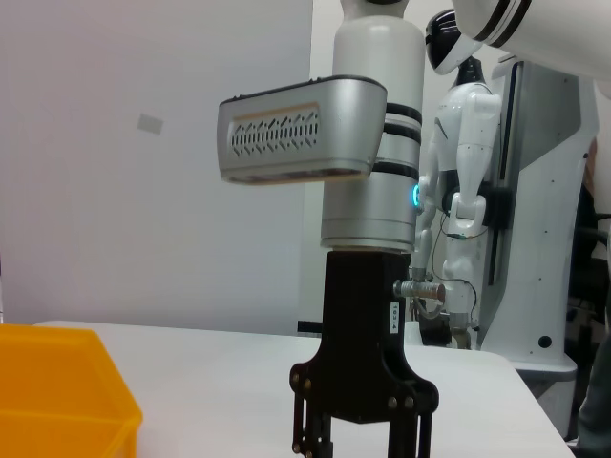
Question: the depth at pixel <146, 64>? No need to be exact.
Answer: about 29in

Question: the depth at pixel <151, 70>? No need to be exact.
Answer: about 29in

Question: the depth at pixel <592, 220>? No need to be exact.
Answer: about 97in

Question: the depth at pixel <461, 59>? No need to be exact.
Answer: about 75in

